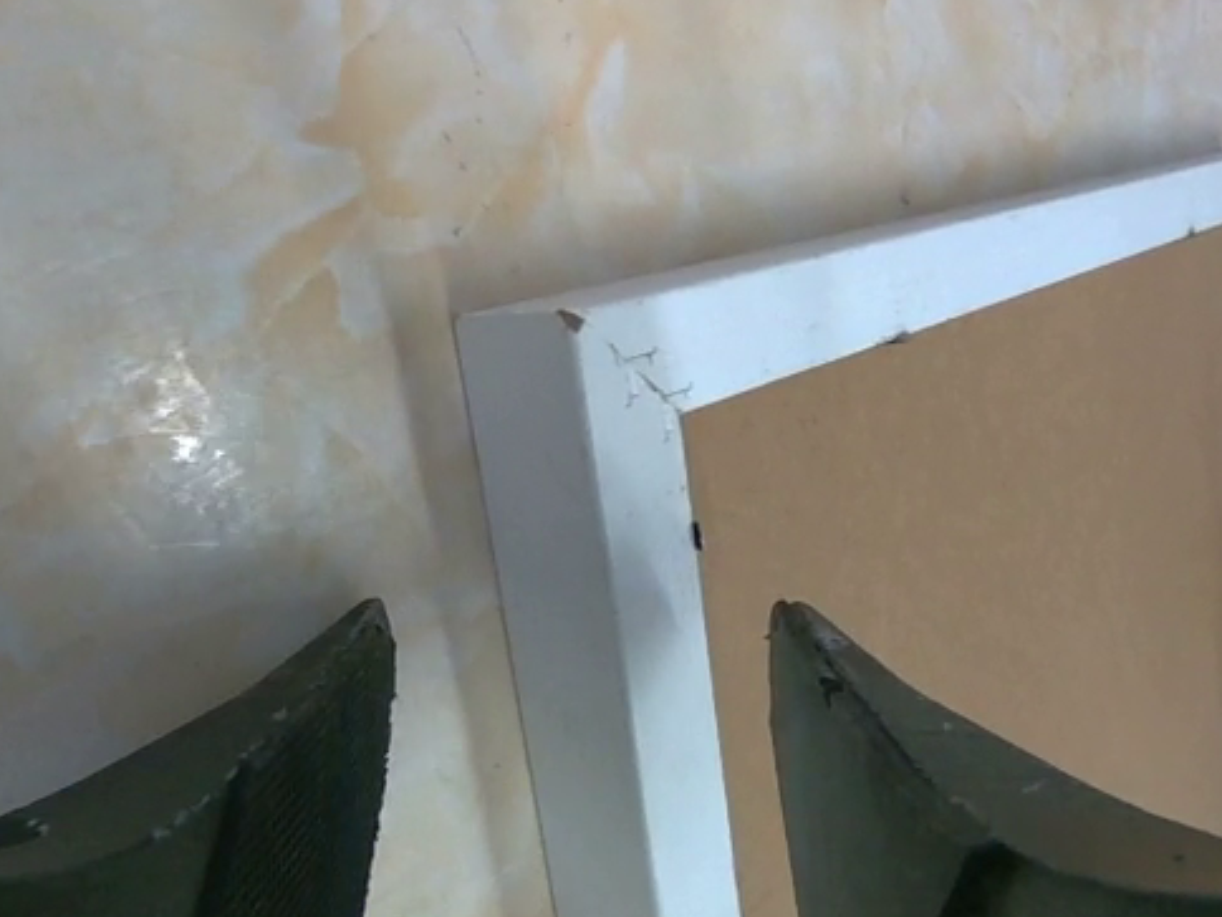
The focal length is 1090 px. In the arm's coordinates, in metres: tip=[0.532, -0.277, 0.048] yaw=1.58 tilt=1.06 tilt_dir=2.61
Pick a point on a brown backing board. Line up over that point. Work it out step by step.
Brown backing board: pixel (998, 488)
Where the gripper would land: (556, 627)
Error right in the picture ≈ 0.121 m
Error up in the picture ≈ 0.019 m
Picture right, in the arm's axes = (cos(yaw), sin(yaw)) = (cos(1.58), sin(1.58)) = (-0.009, 1.000)
Picture up, in the arm's axes = (-sin(yaw), cos(yaw)) = (-1.000, -0.009)
Move = error right · picture right + error up · picture up = 0.121 · (-0.009, 1.000) + 0.019 · (-1.000, -0.009) = (-0.020, 0.121) m
Goal = tip + move = (0.532, -0.277) + (-0.020, 0.121) = (0.512, -0.156) m
Distance to move = √((-0.020)² + 0.121²) = 0.123 m
Lined up already (within 0.02 m)? 0.123 ≥ 0.02, so no
